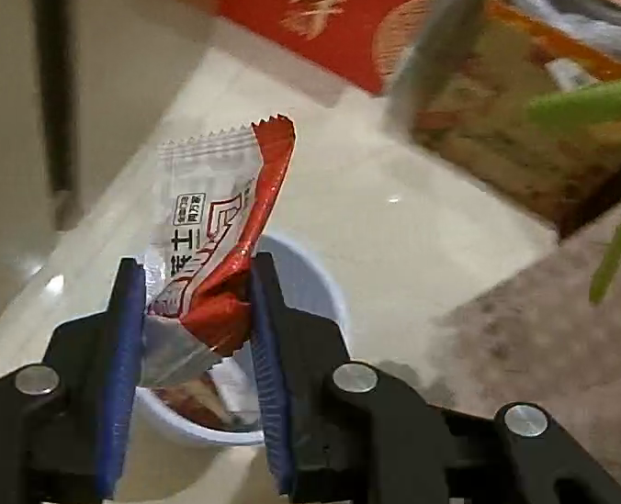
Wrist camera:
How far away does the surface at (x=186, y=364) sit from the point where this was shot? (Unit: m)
Looks like 0.125 metres.
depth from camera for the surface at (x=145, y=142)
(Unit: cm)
I'd estimate 95.9 centimetres.
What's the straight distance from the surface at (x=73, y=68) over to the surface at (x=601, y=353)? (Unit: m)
It comes to 0.572 metres.
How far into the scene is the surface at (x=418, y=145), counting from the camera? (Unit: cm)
That's 116.7 centimetres.
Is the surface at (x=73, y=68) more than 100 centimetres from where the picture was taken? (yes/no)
No
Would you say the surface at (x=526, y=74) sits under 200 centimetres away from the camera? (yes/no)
Yes
